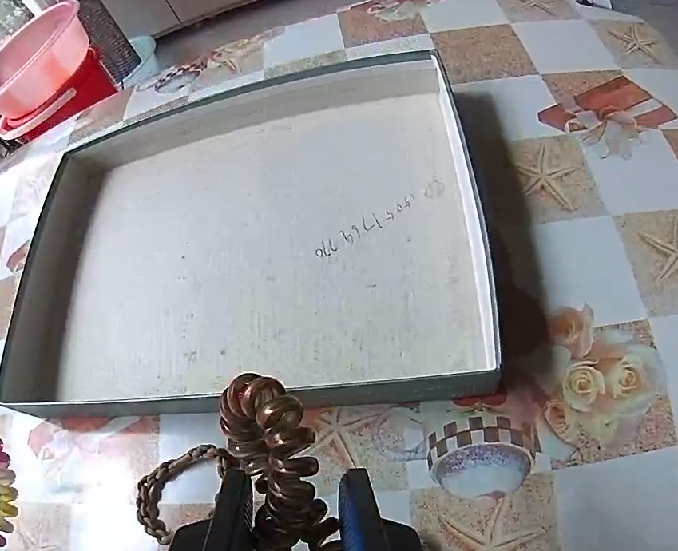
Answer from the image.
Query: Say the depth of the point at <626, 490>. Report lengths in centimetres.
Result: That's 17.7 centimetres.
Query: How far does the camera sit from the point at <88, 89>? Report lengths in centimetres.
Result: Depth: 109.5 centimetres.
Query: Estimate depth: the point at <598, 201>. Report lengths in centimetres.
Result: The depth is 25.0 centimetres.
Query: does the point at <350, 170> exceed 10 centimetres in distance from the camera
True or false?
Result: true
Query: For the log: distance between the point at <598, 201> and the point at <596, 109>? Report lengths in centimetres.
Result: About 8.0 centimetres apart.
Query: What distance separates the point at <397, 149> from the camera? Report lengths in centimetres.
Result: That's 29.5 centimetres.
